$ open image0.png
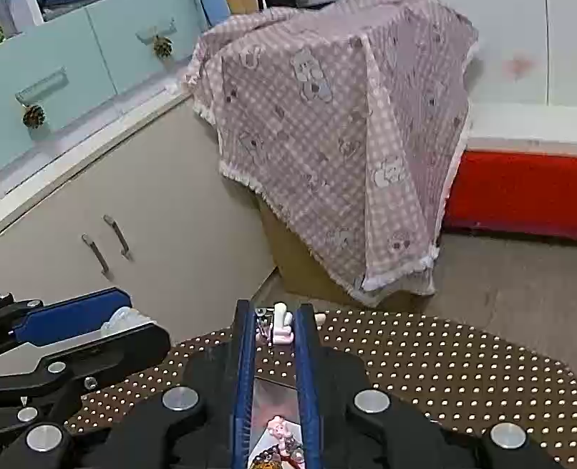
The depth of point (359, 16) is one thousand thirty-two millimetres.
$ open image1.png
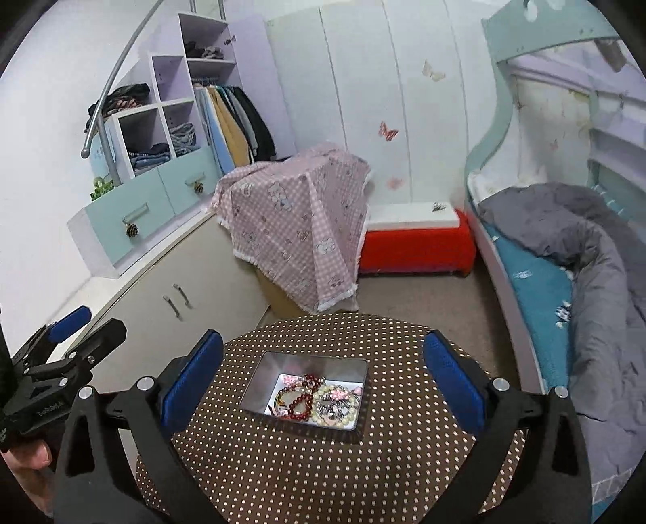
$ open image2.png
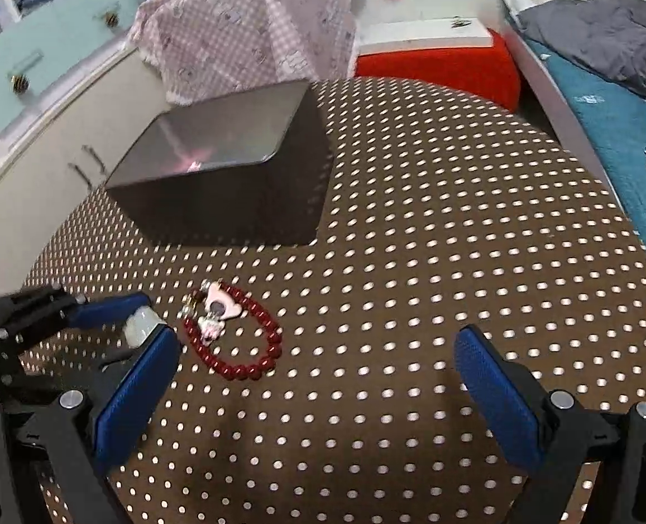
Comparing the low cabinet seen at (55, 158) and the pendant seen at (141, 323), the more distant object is the low cabinet.
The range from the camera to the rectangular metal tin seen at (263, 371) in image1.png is three hundred thirteen millimetres.
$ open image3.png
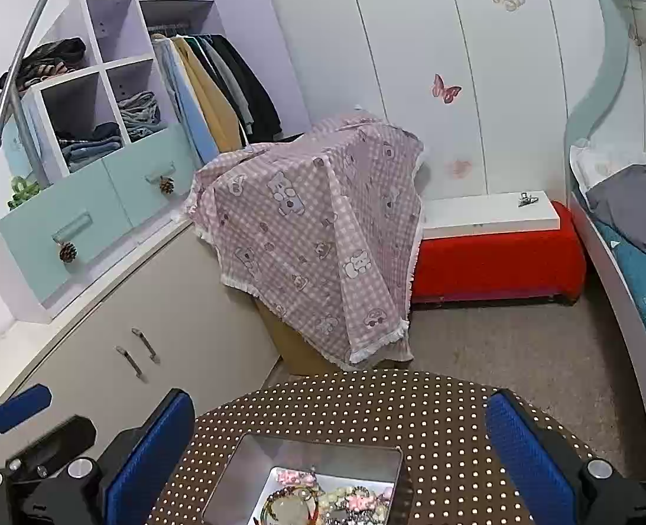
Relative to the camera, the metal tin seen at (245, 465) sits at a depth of two hundred eighty-one millimetres.
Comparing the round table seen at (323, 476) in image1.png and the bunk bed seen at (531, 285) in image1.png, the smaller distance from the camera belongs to the round table.
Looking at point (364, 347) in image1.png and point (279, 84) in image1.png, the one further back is point (279, 84) in image1.png.
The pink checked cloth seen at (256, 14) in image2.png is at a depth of seven hundred fifty-seven millimetres.
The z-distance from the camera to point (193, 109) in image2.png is two hundred forty-one millimetres.
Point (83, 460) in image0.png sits sixty-six millimetres from the camera.
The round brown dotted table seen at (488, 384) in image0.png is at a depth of three hundred eighteen millimetres.
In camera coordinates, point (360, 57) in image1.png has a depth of one thousand one hundred nine millimetres.
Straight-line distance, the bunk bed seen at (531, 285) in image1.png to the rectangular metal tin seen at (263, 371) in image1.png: nine hundred forty-five millimetres.
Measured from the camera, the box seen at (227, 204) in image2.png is one hundred ninety-three millimetres away.
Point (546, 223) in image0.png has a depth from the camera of one thousand two hundred sixty-eight millimetres.
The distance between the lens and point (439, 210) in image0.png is one thousand two hundred ninety-four millimetres.
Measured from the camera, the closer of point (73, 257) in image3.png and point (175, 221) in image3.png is point (73, 257) in image3.png.
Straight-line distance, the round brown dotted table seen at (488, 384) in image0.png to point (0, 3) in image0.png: one thousand sixty-one millimetres.
